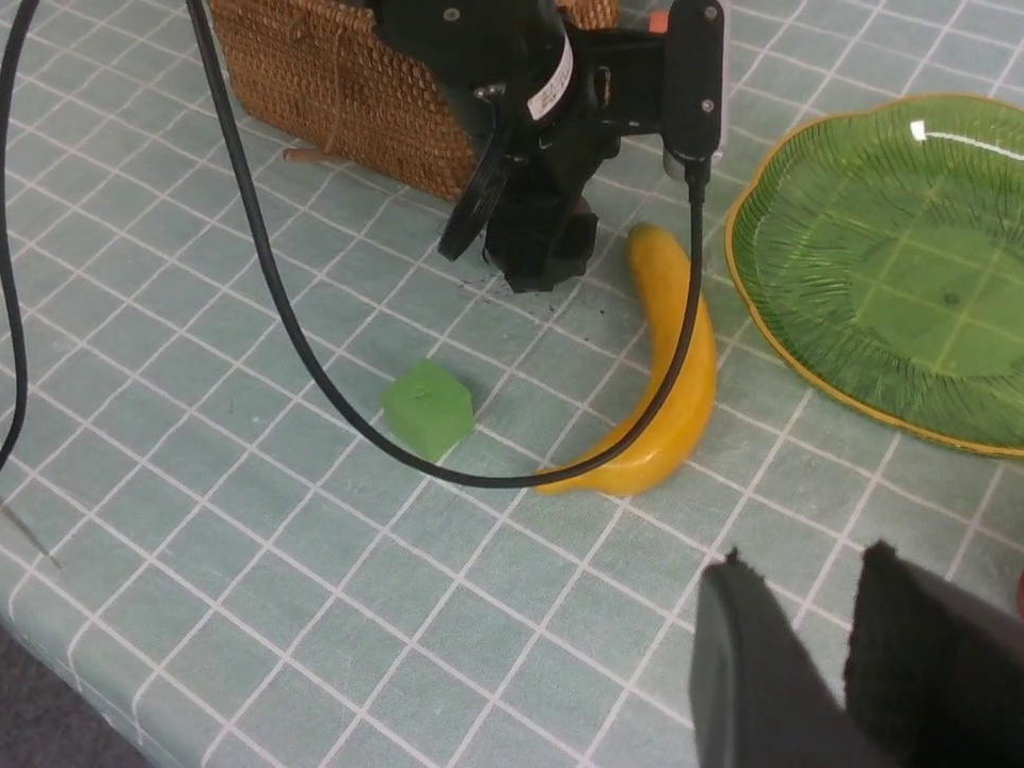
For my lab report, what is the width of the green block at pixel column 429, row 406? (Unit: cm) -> 4.7 cm
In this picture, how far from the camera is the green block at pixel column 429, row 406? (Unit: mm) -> 507 mm
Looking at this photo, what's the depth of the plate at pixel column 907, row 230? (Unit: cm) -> 57.5 cm
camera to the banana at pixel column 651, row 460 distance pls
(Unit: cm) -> 47.9 cm
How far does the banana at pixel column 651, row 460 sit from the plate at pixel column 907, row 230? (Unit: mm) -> 236 mm
